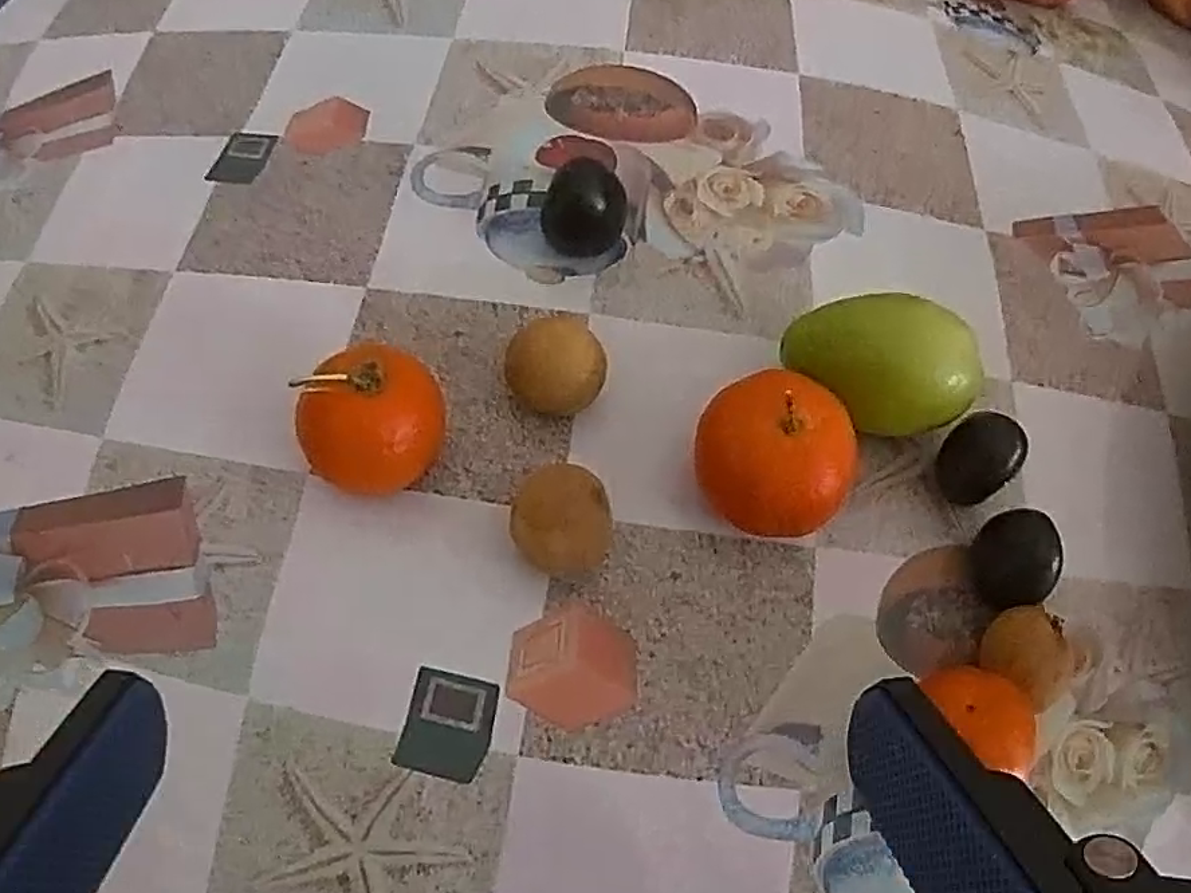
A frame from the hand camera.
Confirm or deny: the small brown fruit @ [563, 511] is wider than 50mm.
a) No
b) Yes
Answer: a) No
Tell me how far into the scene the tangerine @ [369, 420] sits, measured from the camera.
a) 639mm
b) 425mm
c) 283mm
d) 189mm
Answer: d) 189mm
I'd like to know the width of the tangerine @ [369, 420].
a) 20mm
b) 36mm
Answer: b) 36mm
